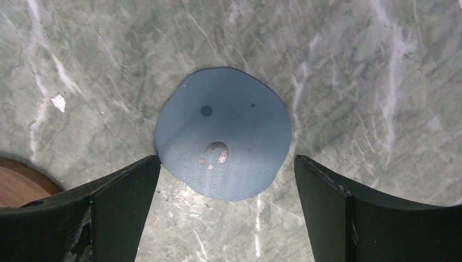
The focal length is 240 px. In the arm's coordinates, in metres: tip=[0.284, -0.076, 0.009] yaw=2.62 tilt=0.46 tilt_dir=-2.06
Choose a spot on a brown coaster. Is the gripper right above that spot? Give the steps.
Brown coaster: pixel (26, 186)
Where the gripper would land: (226, 156)
Gap right in the image ≈ -0.130 m
Gap up in the image ≈ -0.018 m
Image right, in the arm's axes = (cos(yaw), sin(yaw)) = (cos(2.62), sin(2.62)) = (-0.867, 0.498)
Image up, in the arm's axes = (-sin(yaw), cos(yaw)) = (-0.498, -0.867)
Move = gap right × image right + gap up × image up = -0.130 × (-0.867, 0.498) + (-0.018) × (-0.498, -0.867) = (0.122, -0.049) m
New position = tip + move = (0.284, -0.076) + (0.122, -0.049) = (0.406, -0.125) m
Distance to move = √(0.122² + (-0.049)²) = 0.131 m
Lined up (within 0.02 m)? 0.131 ≥ 0.02, so no
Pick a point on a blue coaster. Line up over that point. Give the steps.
Blue coaster: pixel (223, 130)
Where the gripper would land: (226, 156)
Gap right in the image ≈ -0.002 m
Gap up in the image ≈ 0.019 m
Image right, in the arm's axes = (cos(yaw), sin(yaw)) = (cos(2.62), sin(2.62)) = (-0.867, 0.498)
Image up, in the arm's axes = (-sin(yaw), cos(yaw)) = (-0.498, -0.867)
Move = gap right × image right + gap up × image up = -0.002 × (-0.867, 0.498) + 0.019 × (-0.498, -0.867) = (-0.008, -0.017) m
New position = tip + move = (0.284, -0.076) + (-0.008, -0.017) = (0.276, -0.093) m
Distance to move = √((-0.008)² + (-0.017)²) = 0.019 m
Lined up already (within 0.02 m)? 0.019 < 0.02, so yes
